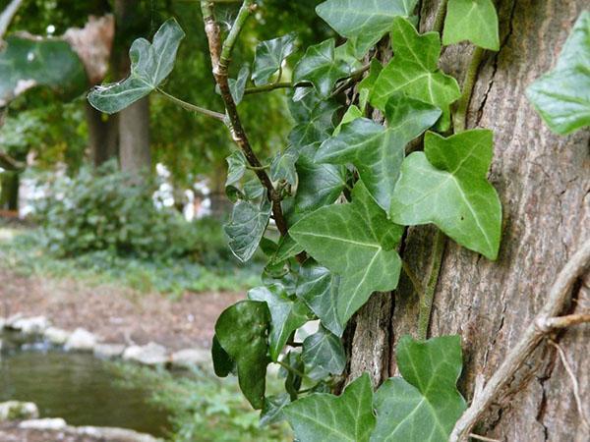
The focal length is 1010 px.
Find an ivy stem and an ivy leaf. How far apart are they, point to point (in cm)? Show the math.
Ivy stem: pixel (431, 285), depth: about 53.2 cm
Ivy leaf: pixel (353, 248), depth: about 53.6 cm
Offset in the image plane: about 4.5 cm
Depth offset = 53.6 - 53.2 = 0.4 cm
Straight-line distance = sqrt(offset in the image plane^2 + depth offset^2) = sqrt(4.5^2 + 0.4^2) = 4.5 cm
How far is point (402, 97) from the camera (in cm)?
52.3
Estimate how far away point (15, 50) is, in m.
0.548
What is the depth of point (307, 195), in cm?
56.2
